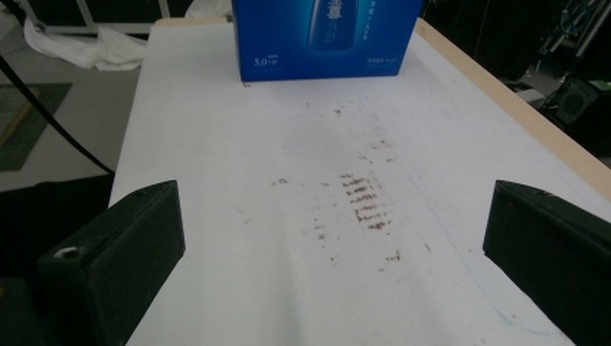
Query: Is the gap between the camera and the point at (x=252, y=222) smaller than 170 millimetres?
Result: Nope.
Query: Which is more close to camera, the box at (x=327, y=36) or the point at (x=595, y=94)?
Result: The box at (x=327, y=36).
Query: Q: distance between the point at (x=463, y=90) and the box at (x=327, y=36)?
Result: 226 millimetres.
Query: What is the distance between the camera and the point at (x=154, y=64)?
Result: 462 millimetres.
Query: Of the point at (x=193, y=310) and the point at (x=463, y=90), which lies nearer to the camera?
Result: The point at (x=193, y=310).
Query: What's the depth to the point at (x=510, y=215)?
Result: 83 millimetres.
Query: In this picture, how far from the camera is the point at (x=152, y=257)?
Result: 74 millimetres.
